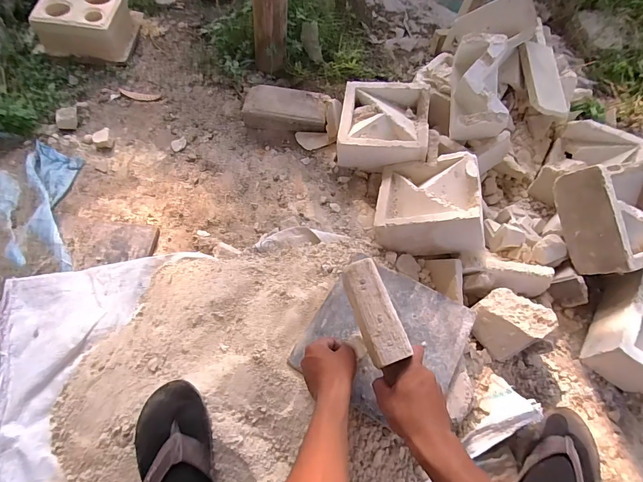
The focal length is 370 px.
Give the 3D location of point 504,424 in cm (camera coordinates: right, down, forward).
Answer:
(29.3, 29.4, 59.2)

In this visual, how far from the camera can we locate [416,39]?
121.0 centimetres

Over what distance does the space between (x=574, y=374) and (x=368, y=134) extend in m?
0.63

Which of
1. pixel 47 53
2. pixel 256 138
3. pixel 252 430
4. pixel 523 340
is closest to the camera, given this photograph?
pixel 252 430

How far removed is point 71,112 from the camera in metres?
0.94

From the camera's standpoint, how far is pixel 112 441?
0.56m

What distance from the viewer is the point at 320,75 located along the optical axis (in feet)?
3.44

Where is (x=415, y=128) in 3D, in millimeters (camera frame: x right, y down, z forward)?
(211, -253, 833)

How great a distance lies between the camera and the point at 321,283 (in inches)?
27.13

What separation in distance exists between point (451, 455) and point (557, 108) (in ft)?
2.78

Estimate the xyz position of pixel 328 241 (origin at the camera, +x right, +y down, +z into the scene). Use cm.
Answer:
(1.5, 0.2, 77.2)

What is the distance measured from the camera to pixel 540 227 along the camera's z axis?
83.4 centimetres

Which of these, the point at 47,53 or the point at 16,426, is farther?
the point at 47,53

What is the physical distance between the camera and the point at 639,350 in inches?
24.33

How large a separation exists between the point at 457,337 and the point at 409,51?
37.15 inches

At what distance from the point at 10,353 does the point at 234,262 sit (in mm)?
395

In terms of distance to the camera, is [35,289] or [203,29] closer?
[35,289]

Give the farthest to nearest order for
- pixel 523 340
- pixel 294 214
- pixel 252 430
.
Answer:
pixel 294 214 → pixel 523 340 → pixel 252 430

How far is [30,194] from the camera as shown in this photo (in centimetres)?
81.6

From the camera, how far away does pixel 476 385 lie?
0.67m

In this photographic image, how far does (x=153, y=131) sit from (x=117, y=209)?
0.25 metres

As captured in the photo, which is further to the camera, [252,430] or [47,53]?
[47,53]

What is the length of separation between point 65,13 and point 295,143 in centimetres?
76.1
